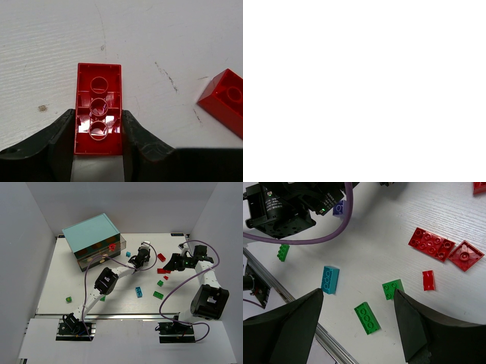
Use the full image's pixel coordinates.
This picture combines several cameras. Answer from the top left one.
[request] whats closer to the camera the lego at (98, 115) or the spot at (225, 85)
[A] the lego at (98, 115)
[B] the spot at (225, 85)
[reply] [A] the lego at (98, 115)
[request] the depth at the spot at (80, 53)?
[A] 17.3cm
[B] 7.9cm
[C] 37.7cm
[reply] [A] 17.3cm
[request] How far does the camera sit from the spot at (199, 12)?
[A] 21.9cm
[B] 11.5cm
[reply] [A] 21.9cm
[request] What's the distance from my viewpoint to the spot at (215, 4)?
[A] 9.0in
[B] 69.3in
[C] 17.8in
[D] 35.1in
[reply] [A] 9.0in
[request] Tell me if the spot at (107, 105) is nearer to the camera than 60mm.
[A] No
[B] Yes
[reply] [A] No
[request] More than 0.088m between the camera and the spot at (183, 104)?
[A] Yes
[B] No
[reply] [A] Yes
